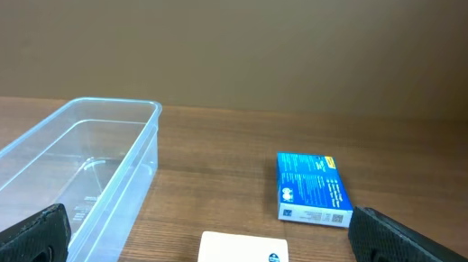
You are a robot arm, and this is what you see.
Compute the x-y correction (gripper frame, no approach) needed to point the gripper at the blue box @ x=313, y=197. 11.2 cm to the right / 16.4 cm down
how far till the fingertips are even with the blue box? about 20.1 cm
